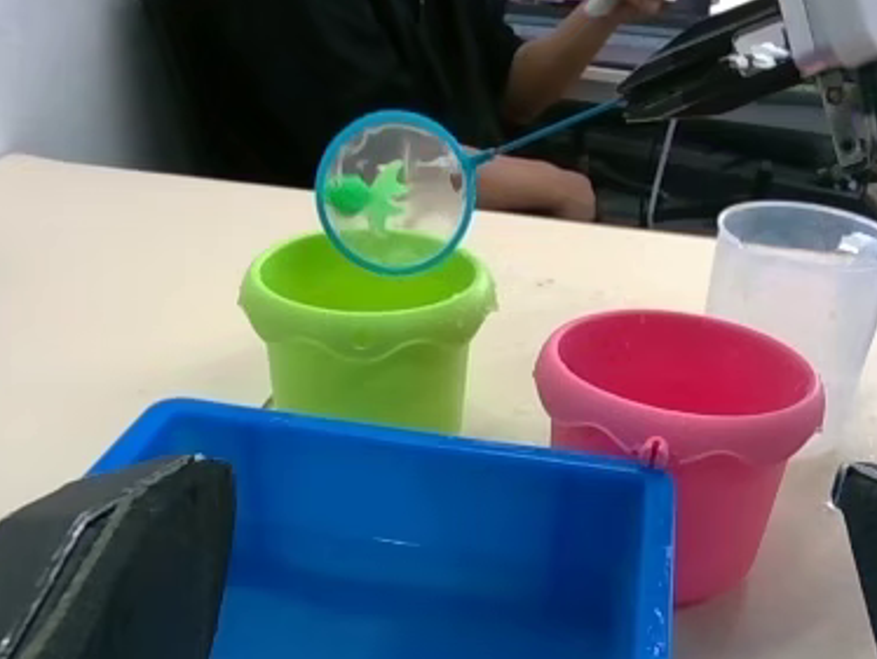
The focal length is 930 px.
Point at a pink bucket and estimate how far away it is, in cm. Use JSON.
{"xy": [714, 425], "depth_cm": 31.6}
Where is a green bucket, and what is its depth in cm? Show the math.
Location: (364, 343)
Opposite edges: (245, 314), (467, 345)
Size in the image = sqrt((467 - 245)^2 + (345 - 314)^2) = 224 px
Actual size: about 9.4 cm
Distance = focal length * actual size / size in the image = 930 * 9.4 / 224 = 39.0 cm
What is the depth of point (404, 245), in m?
0.413
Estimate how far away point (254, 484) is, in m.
0.340
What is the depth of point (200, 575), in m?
0.086
